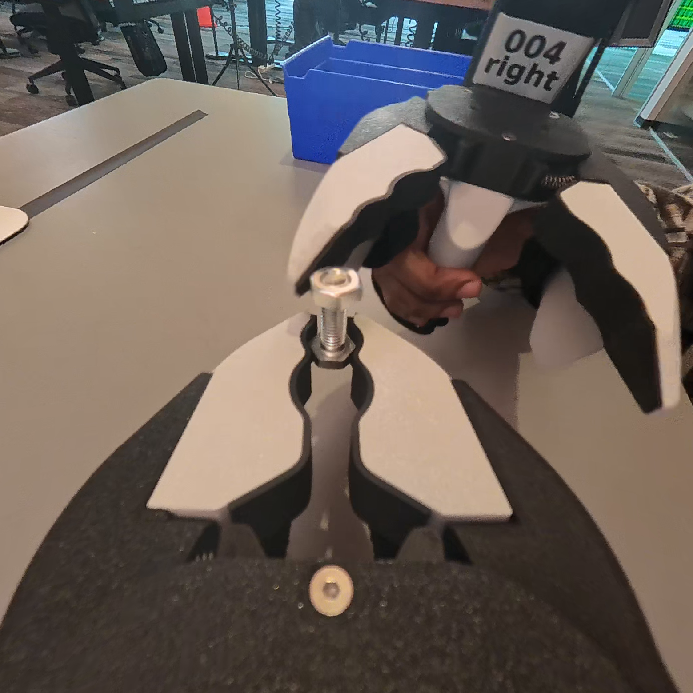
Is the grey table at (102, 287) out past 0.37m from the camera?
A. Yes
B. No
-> B
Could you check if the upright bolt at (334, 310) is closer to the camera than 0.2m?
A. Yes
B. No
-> A
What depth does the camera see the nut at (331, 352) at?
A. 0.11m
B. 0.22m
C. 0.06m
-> A
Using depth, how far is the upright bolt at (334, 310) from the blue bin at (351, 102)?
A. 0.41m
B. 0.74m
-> A
